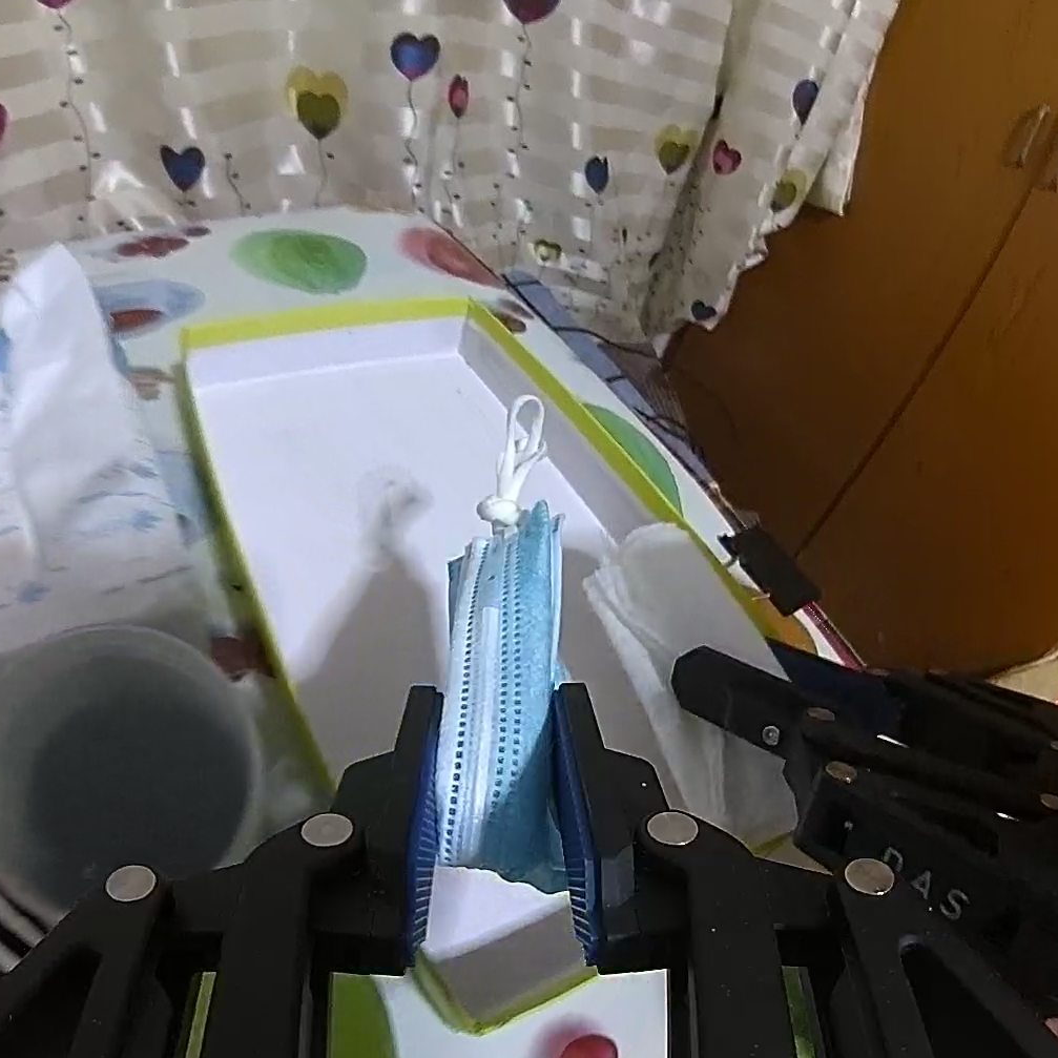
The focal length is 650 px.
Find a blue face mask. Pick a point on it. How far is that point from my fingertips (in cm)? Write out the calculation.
Where the fingertips would meet: at (493, 706), depth ≈ 13.1 cm
Blue face mask: at (498, 826), depth ≈ 10.1 cm
Ahead = object depth - fingertip depth = 10.1 - 13.1 = -3.0 cm
Right of the fingertips ≈ 0.1 cm
Down from the fingertips ≈ 1.4 cm
Total distance = sqrt(ahead^2 + right^2 + down^2) = sqrt((-3.0)^2 + 0.1^2 + 1.4^2) = 3.3 cm
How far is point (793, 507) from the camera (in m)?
0.96
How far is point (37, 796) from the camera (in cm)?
9.8
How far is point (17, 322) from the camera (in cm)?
16.7
